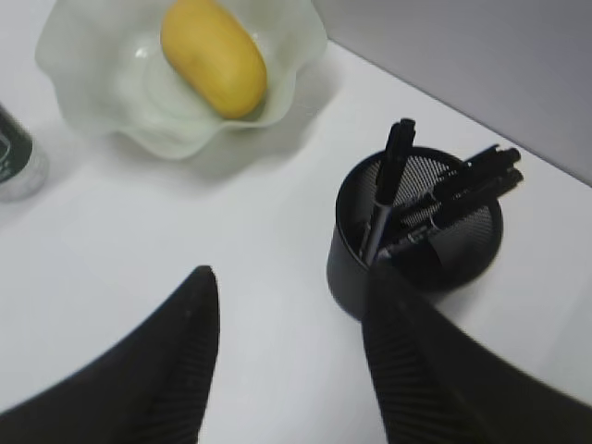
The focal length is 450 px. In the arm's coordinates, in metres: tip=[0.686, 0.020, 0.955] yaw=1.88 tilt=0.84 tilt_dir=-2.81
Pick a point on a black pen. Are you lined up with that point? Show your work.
Black pen: pixel (400, 145)
Where the gripper would land if lowered straight down: (295, 360)
Gap right in the picture ~ 0.047 m
Gap up in the picture ~ 0.077 m
Picture right, in the arm's axes = (cos(yaw), sin(yaw)) = (cos(1.88), sin(1.88)) = (-0.304, 0.953)
Picture up, in the arm's axes = (-sin(yaw), cos(yaw)) = (-0.953, -0.304)
Move = gap right * picture right + gap up * picture up = 0.047 * (-0.304, 0.953) + 0.077 * (-0.953, -0.304) = (-0.088, 0.021) m
Target = tip + move = (0.686, 0.020) + (-0.088, 0.021) = (0.598, 0.041) m
Distance to move = sqrt((-0.088)**2 + 0.021**2) = 0.090 m
Lined up (within 0.02 m)? 0.090 >= 0.02, so no
